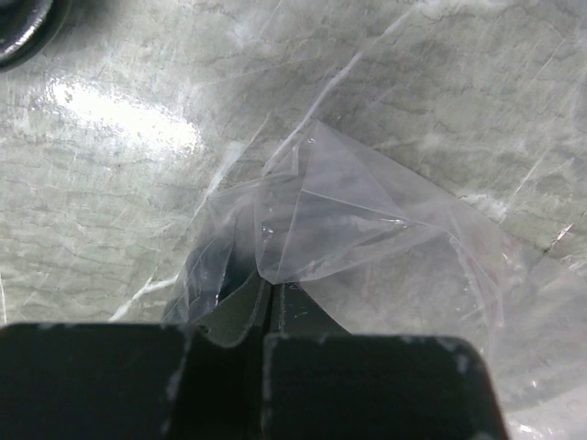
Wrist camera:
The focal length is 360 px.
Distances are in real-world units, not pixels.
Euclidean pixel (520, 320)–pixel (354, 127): 14 cm
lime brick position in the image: not in view
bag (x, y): (348, 211)
